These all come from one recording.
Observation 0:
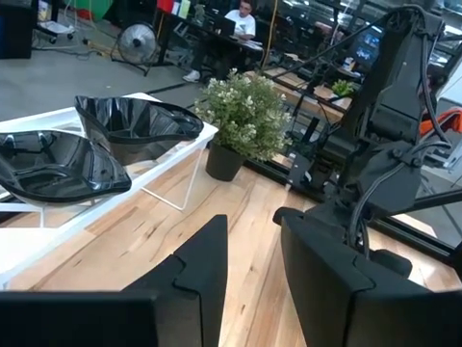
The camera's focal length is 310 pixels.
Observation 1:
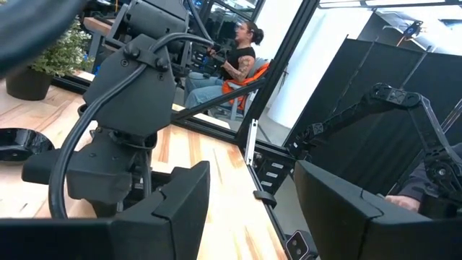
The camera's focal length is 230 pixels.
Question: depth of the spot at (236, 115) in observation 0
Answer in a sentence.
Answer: Along the camera's viewing axis, the spot at (236, 115) in observation 0 is 58.4 cm out.

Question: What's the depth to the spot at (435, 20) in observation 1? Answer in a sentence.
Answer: From the lens, the spot at (435, 20) in observation 1 is about 291.5 cm away.

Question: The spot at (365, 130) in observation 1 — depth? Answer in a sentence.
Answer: The estimated depth of the spot at (365, 130) in observation 1 from the camera is 211.9 cm.

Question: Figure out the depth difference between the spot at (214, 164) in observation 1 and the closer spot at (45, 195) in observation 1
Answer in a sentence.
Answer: The spot at (214, 164) in observation 1 sits deeper in the scene than the spot at (45, 195) in observation 1, by 28.7 cm.

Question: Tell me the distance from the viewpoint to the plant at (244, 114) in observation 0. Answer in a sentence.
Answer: As far as I can tell, the plant at (244, 114) in observation 0 is 58.3 cm from the camera.

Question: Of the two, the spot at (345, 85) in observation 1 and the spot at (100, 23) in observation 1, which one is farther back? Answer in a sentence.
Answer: Given the spot at (345, 85) in observation 1 and the spot at (100, 23) in observation 1, the farther one from the lens is the spot at (345, 85) in observation 1.

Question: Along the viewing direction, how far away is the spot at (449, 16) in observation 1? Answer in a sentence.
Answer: The distance from the camera to the spot at (449, 16) in observation 1 is 277.2 cm.

